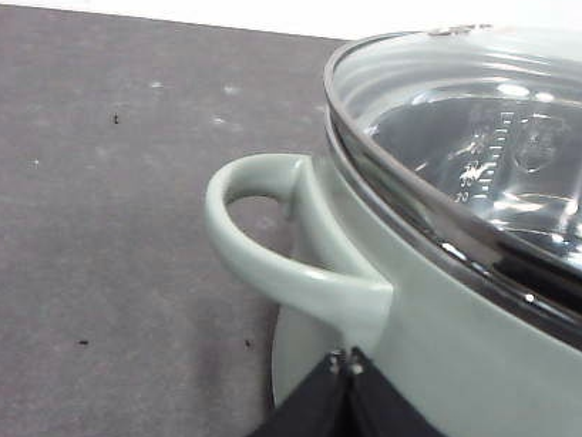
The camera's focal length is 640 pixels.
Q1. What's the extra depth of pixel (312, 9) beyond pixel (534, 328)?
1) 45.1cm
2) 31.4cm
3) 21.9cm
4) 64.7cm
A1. 4

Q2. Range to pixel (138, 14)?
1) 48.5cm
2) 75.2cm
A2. 2

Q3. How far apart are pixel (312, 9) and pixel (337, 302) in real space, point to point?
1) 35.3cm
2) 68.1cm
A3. 2

